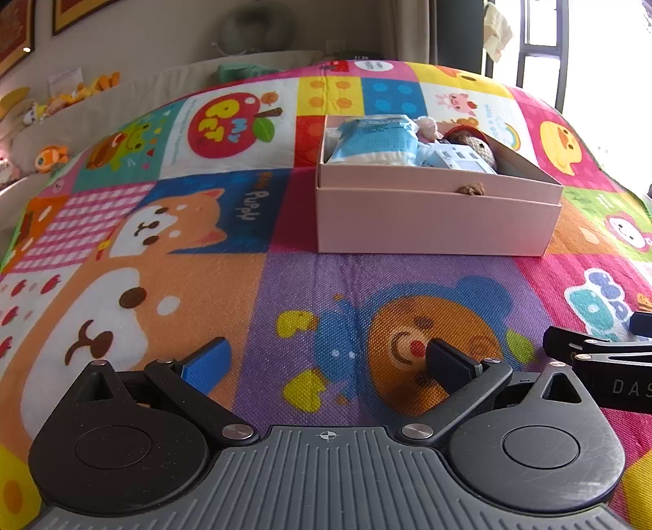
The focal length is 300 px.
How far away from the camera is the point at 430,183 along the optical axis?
0.191 metres

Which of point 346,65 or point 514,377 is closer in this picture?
point 514,377

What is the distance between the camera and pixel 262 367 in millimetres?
148

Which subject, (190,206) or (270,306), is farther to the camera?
(190,206)

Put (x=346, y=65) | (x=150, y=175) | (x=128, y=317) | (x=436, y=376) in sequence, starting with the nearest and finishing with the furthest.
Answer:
(x=436, y=376) → (x=128, y=317) → (x=150, y=175) → (x=346, y=65)

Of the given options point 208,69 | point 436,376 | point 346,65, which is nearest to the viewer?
point 436,376

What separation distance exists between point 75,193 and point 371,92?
51.9 centimetres

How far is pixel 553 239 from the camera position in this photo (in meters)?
0.246

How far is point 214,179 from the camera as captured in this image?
0.353 m

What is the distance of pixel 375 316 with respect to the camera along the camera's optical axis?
0.580 ft

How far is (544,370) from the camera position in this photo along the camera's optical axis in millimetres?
76

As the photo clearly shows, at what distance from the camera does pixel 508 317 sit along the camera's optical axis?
17.1 cm

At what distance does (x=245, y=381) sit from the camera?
0.461 ft

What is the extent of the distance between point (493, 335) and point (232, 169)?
365mm

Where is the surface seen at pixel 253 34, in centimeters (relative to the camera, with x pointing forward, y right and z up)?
(91.0, -29.0, 92.5)

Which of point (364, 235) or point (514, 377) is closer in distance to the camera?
point (514, 377)

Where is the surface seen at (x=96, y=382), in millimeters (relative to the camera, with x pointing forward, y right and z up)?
(72, -73, -36)

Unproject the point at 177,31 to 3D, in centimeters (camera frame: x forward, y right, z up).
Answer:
(91.0, -65.5, 104.7)

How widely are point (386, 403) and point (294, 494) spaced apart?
0.321 ft

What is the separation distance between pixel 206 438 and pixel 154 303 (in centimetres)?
15.1

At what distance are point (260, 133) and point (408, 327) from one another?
350mm

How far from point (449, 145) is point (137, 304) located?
0.929 feet

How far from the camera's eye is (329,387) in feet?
0.457
